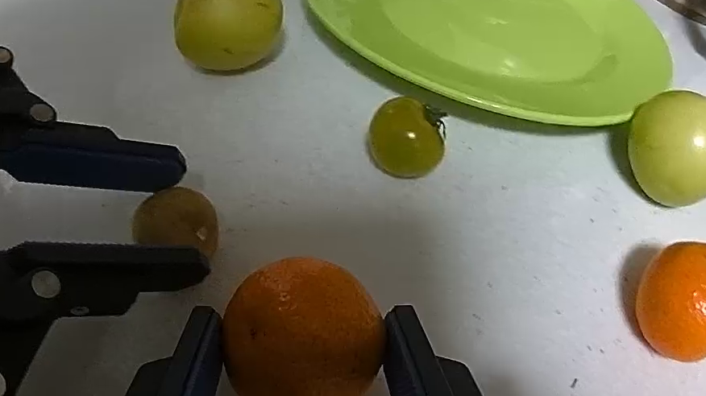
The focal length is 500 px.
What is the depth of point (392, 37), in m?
0.23
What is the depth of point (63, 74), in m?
0.23
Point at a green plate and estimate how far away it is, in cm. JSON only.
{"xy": [489, 18], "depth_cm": 25.6}
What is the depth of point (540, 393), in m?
0.13
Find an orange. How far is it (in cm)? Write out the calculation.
Pixel: (301, 323)
Edges: (223, 347), (384, 331)
Span in pixels = sqrt((384 - 223)^2 + (347 - 331)^2) = 162 px
Actual span ≈ 3.6 cm
Distance = focal length * actual span / span in pixels = 500 * 3.6 / 162 = 11.1 cm
